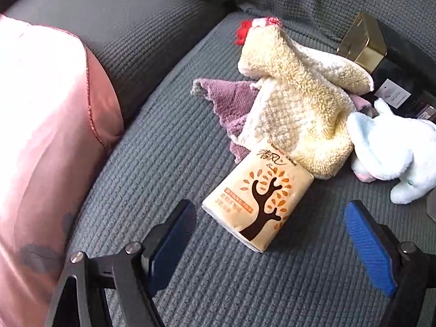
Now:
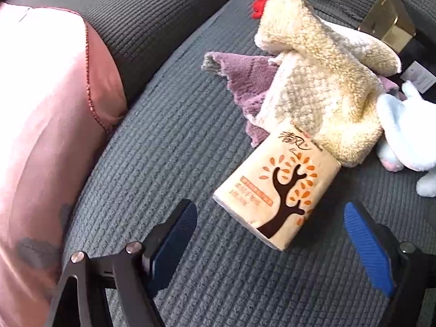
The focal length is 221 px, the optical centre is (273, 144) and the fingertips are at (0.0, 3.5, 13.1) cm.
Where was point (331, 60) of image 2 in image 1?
[303, 85]
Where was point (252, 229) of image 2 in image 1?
[235, 234]
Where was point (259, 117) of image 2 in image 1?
[241, 137]
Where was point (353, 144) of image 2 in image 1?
[325, 159]
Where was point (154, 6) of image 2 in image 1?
[147, 32]
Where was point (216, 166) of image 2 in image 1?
[205, 180]
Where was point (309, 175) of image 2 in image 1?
[284, 186]
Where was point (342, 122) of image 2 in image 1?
[316, 139]
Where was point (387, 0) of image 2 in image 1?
[362, 22]
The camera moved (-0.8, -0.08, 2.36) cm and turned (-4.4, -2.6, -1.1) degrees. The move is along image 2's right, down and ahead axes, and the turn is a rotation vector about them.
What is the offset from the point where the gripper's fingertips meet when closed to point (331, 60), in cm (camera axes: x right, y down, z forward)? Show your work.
In image 1: (303, 85)
Lens distortion: too large to triangulate
Depth by eye ≈ 14.7 cm
Right of the camera ≈ 4.2 cm
Down from the camera ≈ -6.0 cm
From the fingertips = (right, down, depth) - fingertips = (4.2, -6.0, 14.7) - (0.0, 3.5, 13.1) = (4.2, -9.5, 1.6) cm
If I closed now, would that point be between the fingertips? no
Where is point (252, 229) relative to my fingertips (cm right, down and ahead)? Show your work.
In image 1: (235, 234)
Lens distortion: too large to triangulate
Depth by eye ≈ 12.5 cm
Right of the camera ≈ -1.3 cm
Down from the camera ≈ 5.1 cm
From the fingertips = (right, down, depth) - fingertips = (-1.3, 5.1, 12.5) - (0.0, 3.5, 13.1) = (-1.3, 1.6, -0.6) cm
If I closed now, would that point be between the fingertips? maybe
